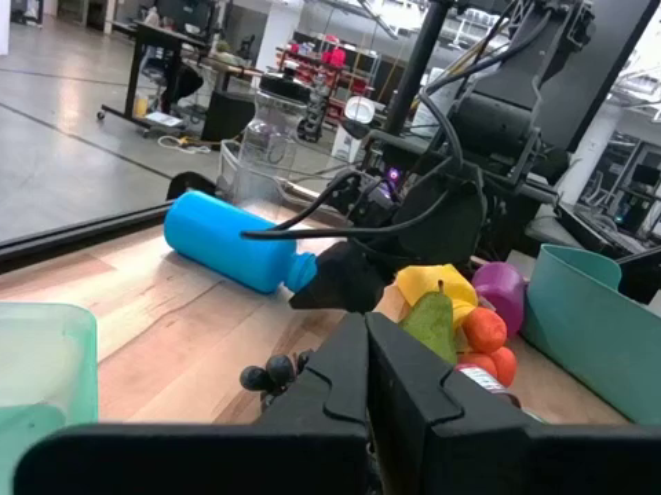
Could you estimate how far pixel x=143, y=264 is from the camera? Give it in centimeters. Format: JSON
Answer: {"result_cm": 45.6}
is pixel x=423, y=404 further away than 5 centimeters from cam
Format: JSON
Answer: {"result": true}
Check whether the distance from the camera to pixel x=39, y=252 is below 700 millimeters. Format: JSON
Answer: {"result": true}
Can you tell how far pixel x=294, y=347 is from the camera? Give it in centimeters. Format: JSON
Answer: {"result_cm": 41.8}
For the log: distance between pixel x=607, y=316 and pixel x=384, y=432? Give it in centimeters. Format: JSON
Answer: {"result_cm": 52.4}
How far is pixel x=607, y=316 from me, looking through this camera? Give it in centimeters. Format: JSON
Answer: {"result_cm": 50.8}
